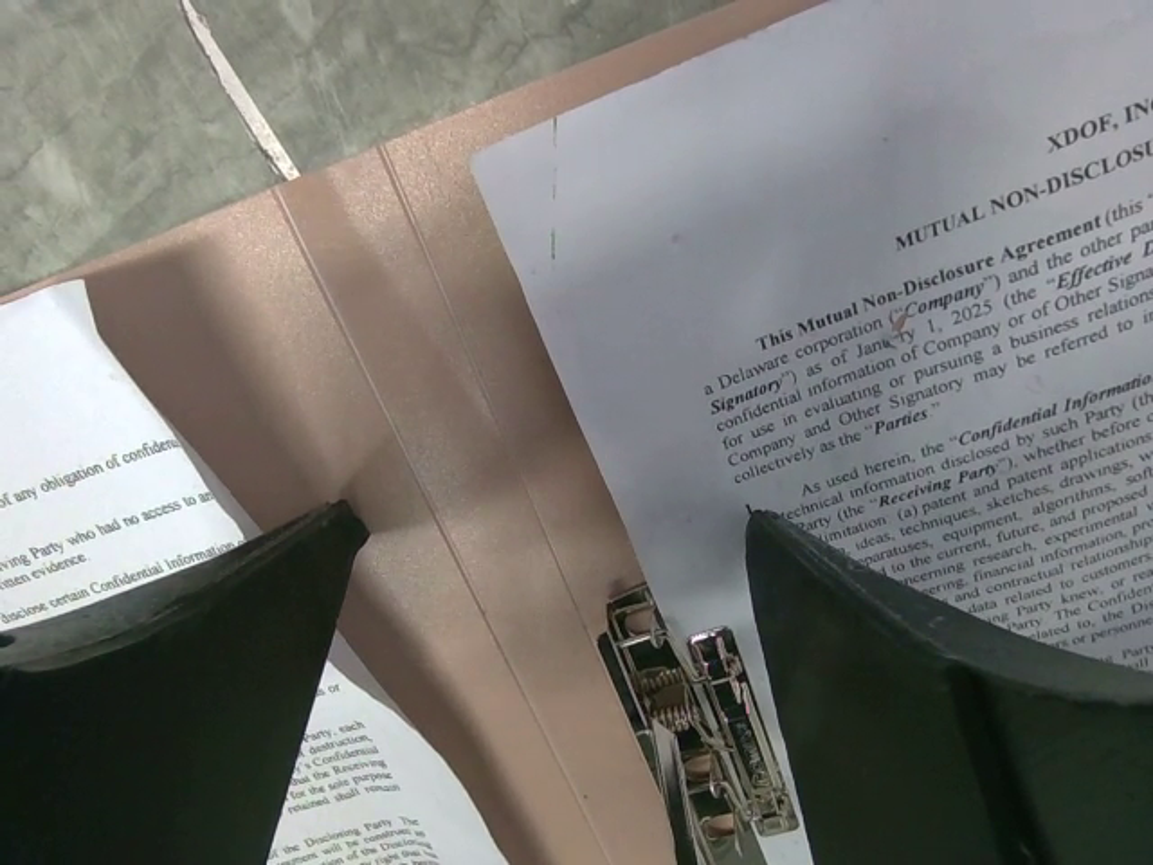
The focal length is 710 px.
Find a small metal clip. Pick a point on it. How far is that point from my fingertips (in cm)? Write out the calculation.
Where the fingertips would meet: pixel (545, 521), depth ≈ 14.9 cm
Small metal clip: pixel (687, 694), depth ≈ 16.4 cm
Forward = object depth - fingertip depth = 16.4 - 14.9 = 1.5 cm
Right of the fingertips ≈ 3.2 cm
Down from the fingertips ≈ 4.3 cm
Distance = √(forward² + right² + down²) = √(1.5² + 3.2² + 4.3²) = 5.6 cm
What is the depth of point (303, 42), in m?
0.118
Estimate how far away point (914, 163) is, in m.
0.123
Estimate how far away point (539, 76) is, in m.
0.120
